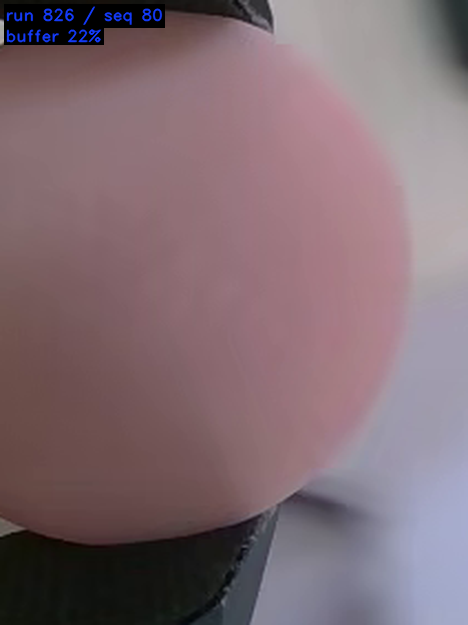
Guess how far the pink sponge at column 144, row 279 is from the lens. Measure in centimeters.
Approximately 7.9 centimeters.
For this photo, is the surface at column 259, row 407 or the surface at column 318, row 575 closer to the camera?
The surface at column 259, row 407.
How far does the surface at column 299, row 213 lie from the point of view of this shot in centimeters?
Approximately 8.3 centimeters.
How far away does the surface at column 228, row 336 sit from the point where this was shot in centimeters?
Approximately 8.2 centimeters.
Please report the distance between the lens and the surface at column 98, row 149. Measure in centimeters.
Approximately 7.8 centimeters.
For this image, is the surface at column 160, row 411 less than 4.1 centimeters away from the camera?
No.
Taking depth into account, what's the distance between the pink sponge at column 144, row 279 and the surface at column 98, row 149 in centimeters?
Approximately 1.2 centimeters.
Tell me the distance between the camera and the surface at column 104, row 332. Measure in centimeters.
Approximately 7.9 centimeters.
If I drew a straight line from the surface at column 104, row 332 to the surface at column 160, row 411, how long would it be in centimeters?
Approximately 0.9 centimeters.
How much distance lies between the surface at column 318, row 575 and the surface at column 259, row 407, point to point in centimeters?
Approximately 9.9 centimeters.
